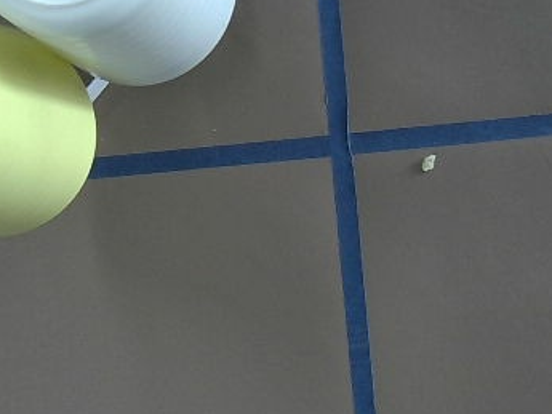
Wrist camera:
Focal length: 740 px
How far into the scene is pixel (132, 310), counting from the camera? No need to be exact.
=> about 34 centimeters
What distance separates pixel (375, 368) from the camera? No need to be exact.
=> about 34 centimeters
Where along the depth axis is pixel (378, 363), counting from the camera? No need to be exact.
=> about 34 centimeters
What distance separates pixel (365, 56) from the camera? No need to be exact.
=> about 34 centimeters
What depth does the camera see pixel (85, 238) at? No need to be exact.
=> about 34 centimeters
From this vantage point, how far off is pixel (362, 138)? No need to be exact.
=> about 34 centimeters
